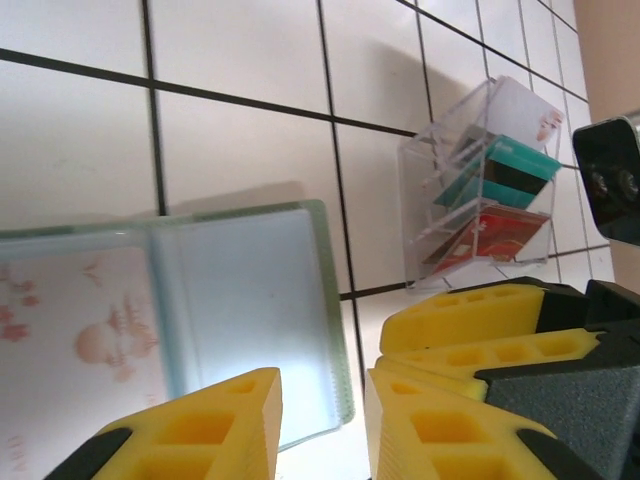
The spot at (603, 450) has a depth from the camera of 9.4cm.
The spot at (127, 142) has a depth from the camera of 15.2cm.
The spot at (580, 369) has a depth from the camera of 9.3cm.
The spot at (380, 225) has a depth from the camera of 23.9cm.
